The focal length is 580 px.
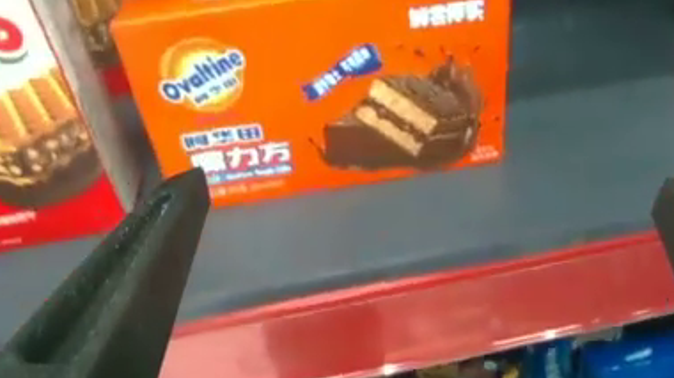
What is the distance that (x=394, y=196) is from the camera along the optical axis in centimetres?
30.0

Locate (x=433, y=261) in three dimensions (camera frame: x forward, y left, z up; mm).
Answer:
(256, -44, -32)

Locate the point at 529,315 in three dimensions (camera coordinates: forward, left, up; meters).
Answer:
(0.253, -0.087, -0.057)

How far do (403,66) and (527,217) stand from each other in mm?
93

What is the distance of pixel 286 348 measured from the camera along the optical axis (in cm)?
24.8

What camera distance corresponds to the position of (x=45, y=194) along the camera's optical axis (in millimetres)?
289

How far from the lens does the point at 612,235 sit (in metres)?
0.26

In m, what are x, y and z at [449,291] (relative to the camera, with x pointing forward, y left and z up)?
(0.250, -0.050, -0.045)

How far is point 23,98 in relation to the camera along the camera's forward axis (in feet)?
0.86

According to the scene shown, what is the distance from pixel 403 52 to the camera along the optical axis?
27.1 cm

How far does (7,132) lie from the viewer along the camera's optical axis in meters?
0.27

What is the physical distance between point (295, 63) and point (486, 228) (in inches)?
4.57

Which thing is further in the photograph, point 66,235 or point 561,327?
point 66,235

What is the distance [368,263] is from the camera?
0.26 meters

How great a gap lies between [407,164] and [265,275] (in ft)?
0.32

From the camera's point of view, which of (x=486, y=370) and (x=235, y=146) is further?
(x=486, y=370)

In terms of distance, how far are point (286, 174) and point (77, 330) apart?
0.713 ft

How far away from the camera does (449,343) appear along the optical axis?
0.829 feet

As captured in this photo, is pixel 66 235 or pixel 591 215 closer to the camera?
pixel 591 215

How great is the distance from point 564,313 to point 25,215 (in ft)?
0.86

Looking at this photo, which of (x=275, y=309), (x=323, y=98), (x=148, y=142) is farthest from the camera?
(x=148, y=142)

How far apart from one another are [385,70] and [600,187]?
12.3cm

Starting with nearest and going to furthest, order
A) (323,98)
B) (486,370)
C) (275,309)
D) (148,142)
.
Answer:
(275,309) < (323,98) < (148,142) < (486,370)
